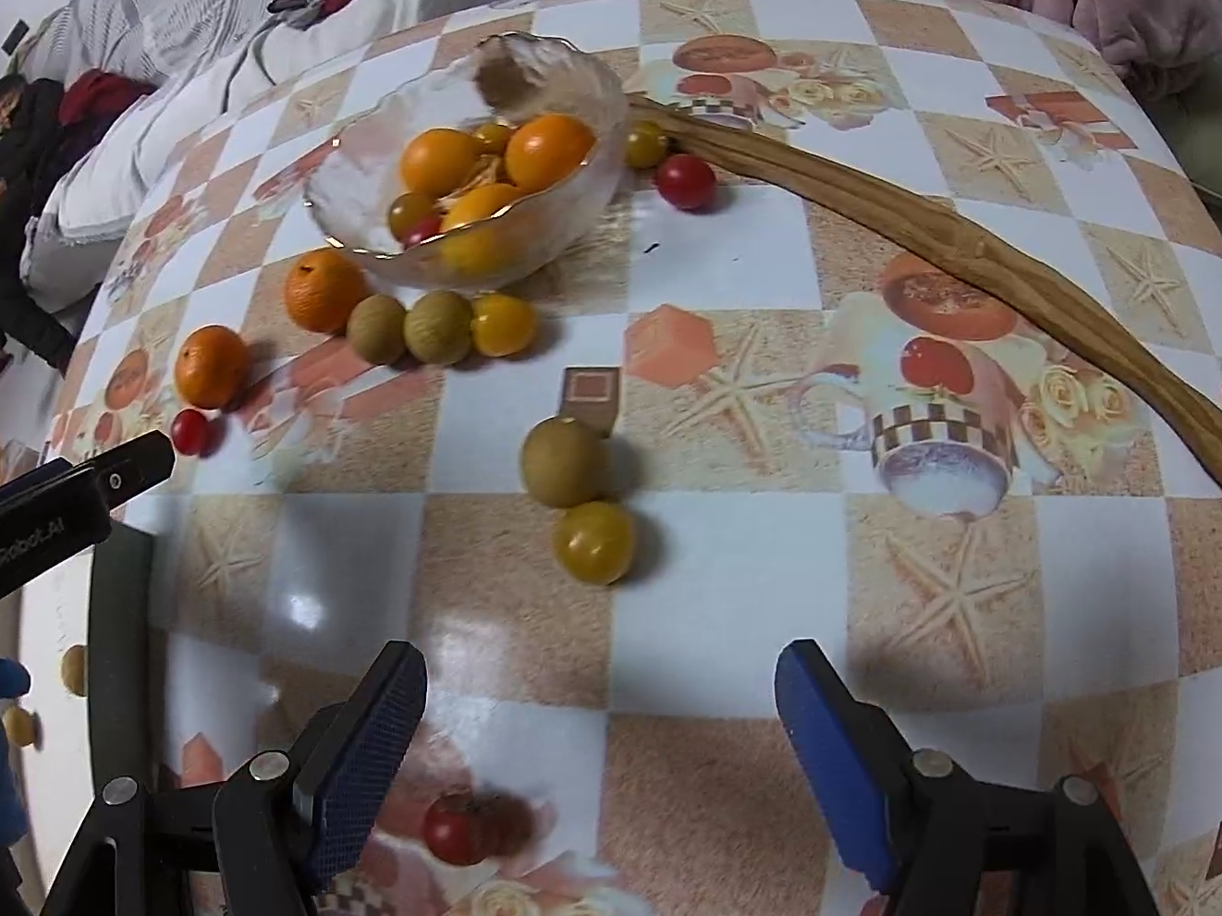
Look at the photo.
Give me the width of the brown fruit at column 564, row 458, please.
roughly 2.4 cm
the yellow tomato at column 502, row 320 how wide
About 2.1 cm.
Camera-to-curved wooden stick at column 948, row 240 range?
Estimated at 15.9 cm.
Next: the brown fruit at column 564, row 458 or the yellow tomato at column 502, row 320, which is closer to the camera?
Should be the brown fruit.
